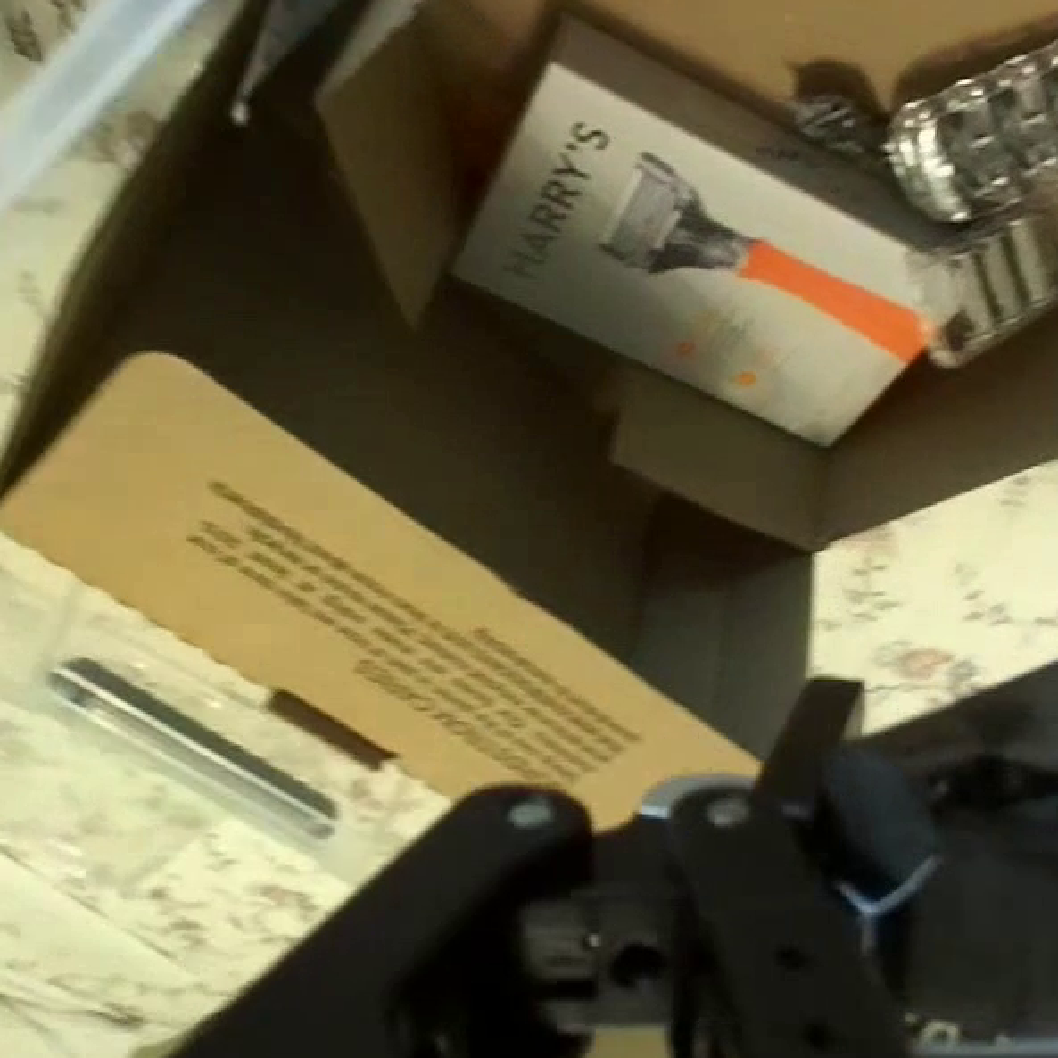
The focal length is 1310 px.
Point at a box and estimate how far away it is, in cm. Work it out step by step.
Location: (677, 227)
Edges: (509, 144), (925, 342)
Size in pixels = sqrt((925 - 509)**2 + (342 - 144)**2) = 461 px
Physical size ~ 18.7 cm
Distance from the camera = focal length * physical size / size in pixels = 1310 * 18.7 / 461 = 53.1 cm
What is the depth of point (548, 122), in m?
0.493
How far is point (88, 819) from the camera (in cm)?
115.9
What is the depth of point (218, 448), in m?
0.384
